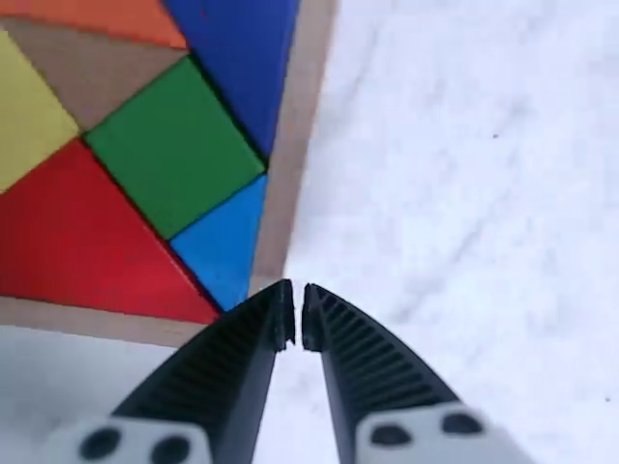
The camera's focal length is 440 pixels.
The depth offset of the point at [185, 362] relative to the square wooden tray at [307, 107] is -24 millimeters.
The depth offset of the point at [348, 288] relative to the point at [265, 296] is 23 millimeters.
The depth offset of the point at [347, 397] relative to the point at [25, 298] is -52 millimeters.
